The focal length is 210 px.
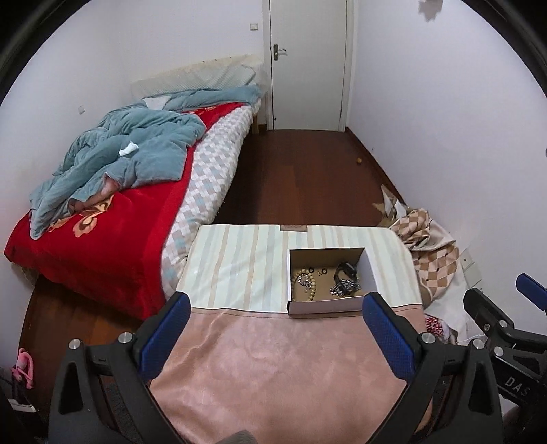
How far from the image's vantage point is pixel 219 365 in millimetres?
329

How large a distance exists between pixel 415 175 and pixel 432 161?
0.203 metres

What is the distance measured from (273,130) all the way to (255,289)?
2227 millimetres

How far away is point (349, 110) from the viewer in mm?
1996

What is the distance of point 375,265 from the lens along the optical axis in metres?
0.479

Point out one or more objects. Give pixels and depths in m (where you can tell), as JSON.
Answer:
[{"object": "teal quilt", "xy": [130, 150], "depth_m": 0.669}, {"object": "black watch", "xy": [345, 270], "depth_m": 0.458}, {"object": "shut white door", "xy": [307, 61], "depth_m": 1.615}, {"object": "cloth-covered table", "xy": [239, 260], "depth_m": 0.498}, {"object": "small open cardboard box", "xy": [368, 271], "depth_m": 0.410}, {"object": "wooden bead bracelet", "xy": [309, 285]}]

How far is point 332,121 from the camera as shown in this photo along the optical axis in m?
2.149

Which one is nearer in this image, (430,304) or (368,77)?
(430,304)

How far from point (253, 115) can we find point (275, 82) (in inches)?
30.68

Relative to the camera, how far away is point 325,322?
0.389 meters

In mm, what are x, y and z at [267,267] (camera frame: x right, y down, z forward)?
(-19, 82, 484)

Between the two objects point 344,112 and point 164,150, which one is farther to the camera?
point 344,112

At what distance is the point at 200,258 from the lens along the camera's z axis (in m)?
0.501

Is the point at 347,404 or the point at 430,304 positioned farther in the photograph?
the point at 430,304

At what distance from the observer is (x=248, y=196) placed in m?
1.384

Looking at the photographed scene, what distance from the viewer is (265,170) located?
161.2cm

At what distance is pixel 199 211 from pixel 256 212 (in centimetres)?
67.4

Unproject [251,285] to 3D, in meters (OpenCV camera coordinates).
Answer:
(-0.055, 0.118, 0.451)
